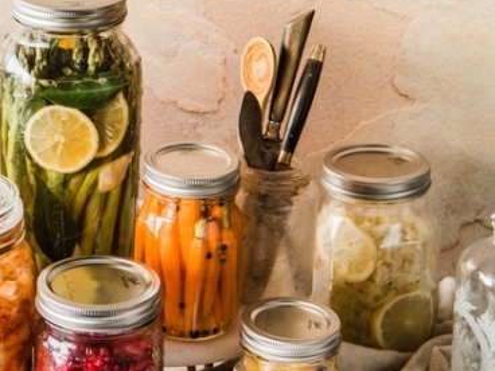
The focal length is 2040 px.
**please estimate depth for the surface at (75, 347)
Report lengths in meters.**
1.462

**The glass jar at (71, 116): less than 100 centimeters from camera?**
No

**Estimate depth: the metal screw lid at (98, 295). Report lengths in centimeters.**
148.0

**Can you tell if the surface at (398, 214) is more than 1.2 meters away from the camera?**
Yes

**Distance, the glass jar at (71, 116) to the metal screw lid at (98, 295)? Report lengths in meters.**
0.154

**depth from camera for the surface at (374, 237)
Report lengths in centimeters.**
161.1

